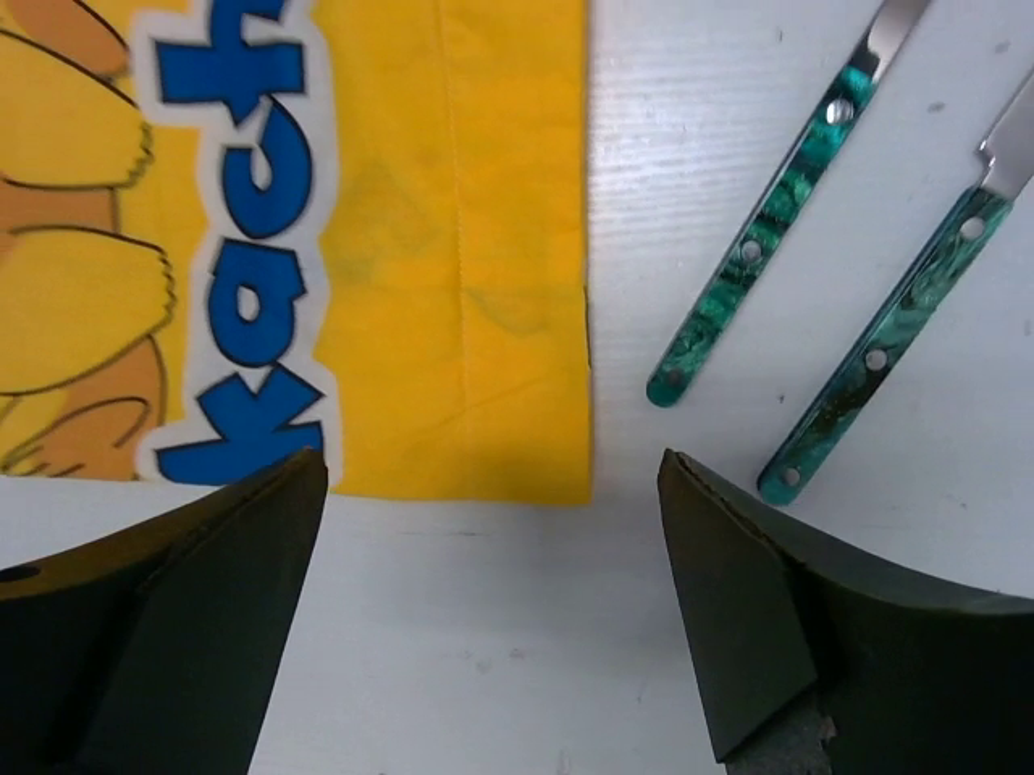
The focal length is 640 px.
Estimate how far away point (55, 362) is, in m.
0.26
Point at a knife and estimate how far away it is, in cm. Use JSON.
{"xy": [849, 96], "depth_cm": 18.5}
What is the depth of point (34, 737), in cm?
6.4
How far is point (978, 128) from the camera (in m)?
0.18
